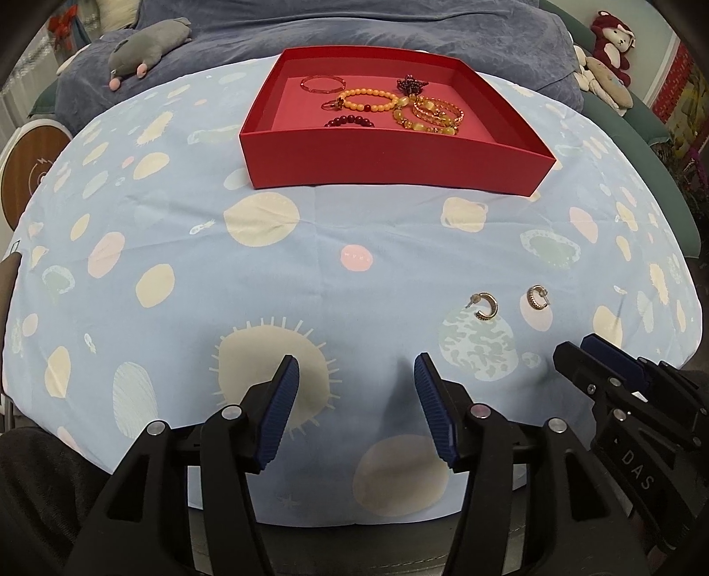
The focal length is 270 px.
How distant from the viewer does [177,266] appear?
0.510ft

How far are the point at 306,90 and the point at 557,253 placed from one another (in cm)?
31.9

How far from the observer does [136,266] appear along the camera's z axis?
0.154 m

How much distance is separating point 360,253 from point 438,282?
0.051 m

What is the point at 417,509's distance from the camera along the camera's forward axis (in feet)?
0.340

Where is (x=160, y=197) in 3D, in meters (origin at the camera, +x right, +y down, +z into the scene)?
(-0.168, -0.078, 0.182)

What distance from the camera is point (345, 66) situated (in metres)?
0.276

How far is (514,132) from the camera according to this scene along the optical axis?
20.5 cm

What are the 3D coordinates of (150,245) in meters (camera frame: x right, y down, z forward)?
(-0.153, -0.032, 0.162)

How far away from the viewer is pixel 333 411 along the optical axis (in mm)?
126

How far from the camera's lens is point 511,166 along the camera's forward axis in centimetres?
17.2

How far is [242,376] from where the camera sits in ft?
0.426

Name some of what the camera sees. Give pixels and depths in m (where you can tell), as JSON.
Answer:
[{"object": "grey plush toy", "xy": [146, 48]}, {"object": "red box", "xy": [390, 163], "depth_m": 0.174}, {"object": "blue blanket", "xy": [399, 31]}, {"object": "round wooden disc", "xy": [31, 173]}]

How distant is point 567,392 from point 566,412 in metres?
0.014

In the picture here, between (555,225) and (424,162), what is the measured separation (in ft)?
0.452

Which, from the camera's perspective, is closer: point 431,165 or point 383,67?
point 431,165

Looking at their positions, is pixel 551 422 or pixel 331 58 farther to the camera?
pixel 331 58

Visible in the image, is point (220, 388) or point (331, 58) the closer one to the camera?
point (220, 388)
